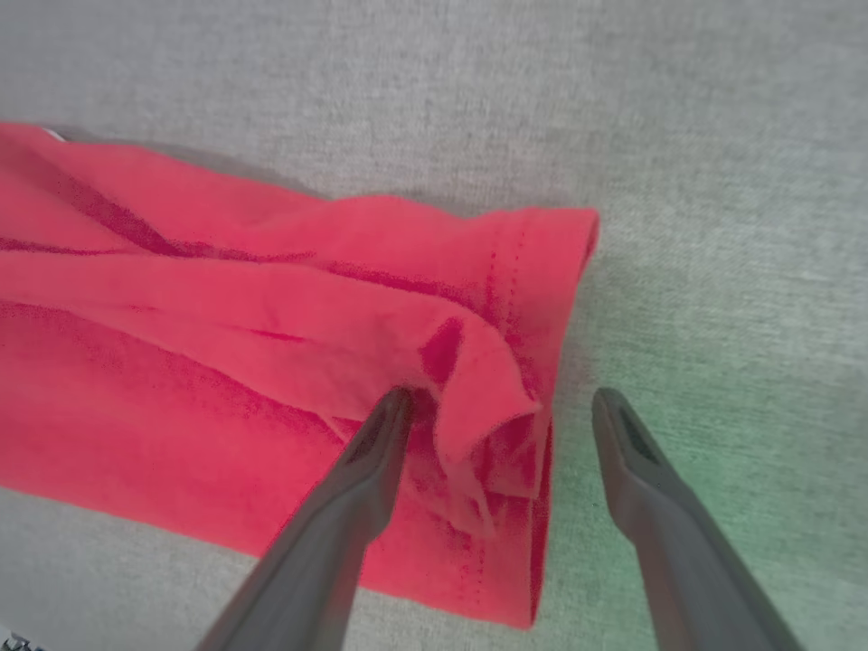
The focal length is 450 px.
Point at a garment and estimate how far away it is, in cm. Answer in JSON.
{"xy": [227, 344], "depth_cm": 11.6}
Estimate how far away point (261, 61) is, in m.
0.131
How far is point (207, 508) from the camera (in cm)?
13.3
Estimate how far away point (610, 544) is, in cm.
11.3
